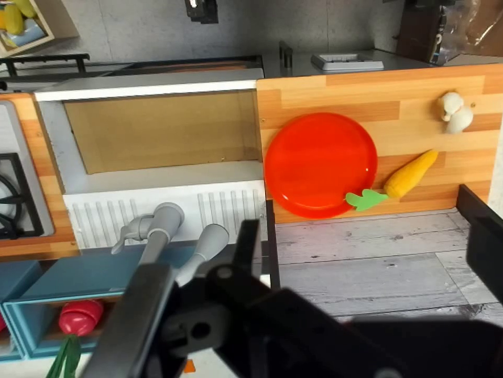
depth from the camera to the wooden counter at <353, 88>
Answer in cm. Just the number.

59.2

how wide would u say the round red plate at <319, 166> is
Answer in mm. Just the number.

188

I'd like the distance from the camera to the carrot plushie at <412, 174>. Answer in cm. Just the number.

64.1

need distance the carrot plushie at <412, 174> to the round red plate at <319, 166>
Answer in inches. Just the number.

6.1

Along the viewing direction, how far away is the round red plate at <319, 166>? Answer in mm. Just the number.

637

